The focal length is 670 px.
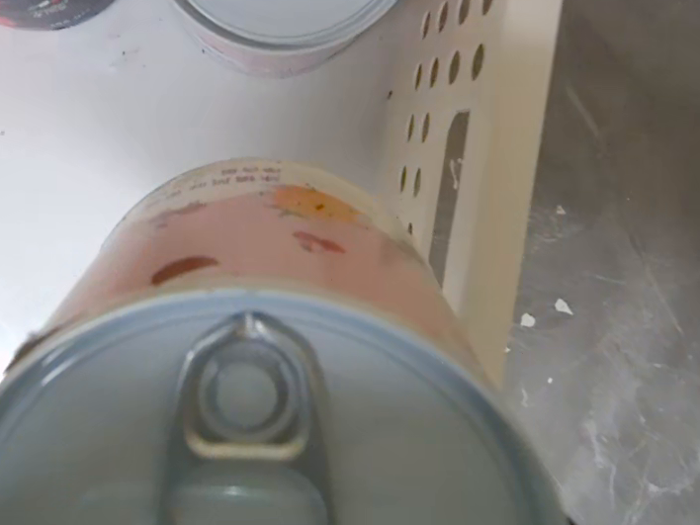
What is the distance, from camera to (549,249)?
0.25 meters

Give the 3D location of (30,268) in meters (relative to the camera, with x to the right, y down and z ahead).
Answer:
(-0.110, 0.002, 0.217)

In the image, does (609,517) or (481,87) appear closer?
(481,87)

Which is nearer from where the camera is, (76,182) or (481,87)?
(481,87)

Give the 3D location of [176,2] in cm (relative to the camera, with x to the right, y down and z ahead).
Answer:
(-4.3, -6.1, 15.6)

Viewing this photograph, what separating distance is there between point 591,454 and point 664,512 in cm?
3.3

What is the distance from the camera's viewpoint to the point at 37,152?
211 millimetres

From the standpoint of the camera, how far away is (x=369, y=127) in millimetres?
229

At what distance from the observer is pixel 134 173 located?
218 mm

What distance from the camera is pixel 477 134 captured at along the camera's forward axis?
16.0 centimetres

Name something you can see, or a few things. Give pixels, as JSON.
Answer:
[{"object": "short pink-labelled can", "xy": [250, 481]}]

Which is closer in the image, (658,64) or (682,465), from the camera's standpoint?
(658,64)

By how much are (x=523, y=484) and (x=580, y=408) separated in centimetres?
20.2

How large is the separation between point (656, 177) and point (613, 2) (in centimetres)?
5.9

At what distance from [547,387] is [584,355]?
0.02 meters

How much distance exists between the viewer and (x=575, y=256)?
25.3 centimetres

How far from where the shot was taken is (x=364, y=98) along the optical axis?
22.7 cm

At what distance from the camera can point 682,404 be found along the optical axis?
10.56 inches
